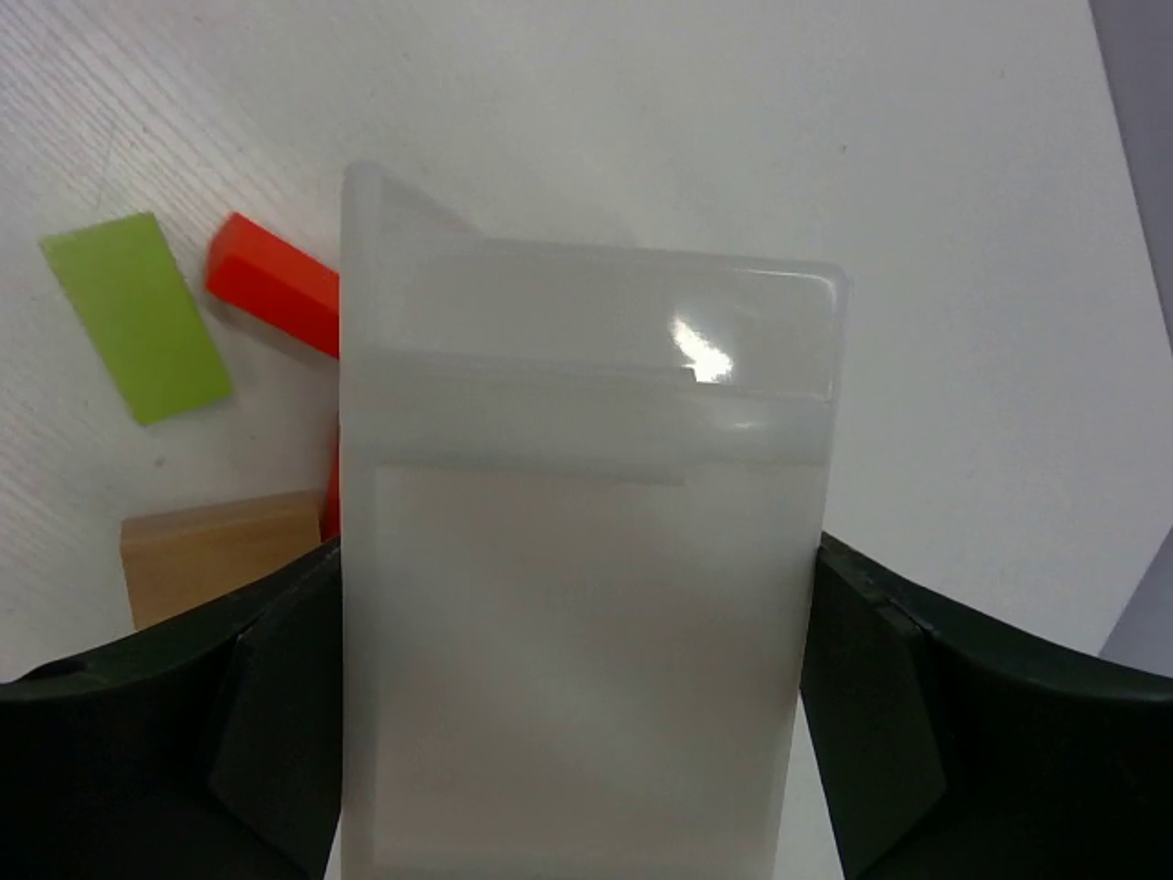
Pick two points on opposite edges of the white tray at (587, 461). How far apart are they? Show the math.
Physical size ~ 7.7 cm
Edge pixels: (343, 521), (822, 521)
Apparent size = 822 - 343 = 479 px
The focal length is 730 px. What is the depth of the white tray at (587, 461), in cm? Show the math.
Depth = focal length * physical size / apparent size = 730 * 7.7 / 479 = 11.7 cm
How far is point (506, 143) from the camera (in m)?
0.243
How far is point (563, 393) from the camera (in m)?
0.109
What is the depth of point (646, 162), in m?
0.272
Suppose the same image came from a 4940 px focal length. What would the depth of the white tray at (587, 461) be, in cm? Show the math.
Depth = focal length * physical size / apparent size = 4940 * 7.7 / 479 = 79.4 cm
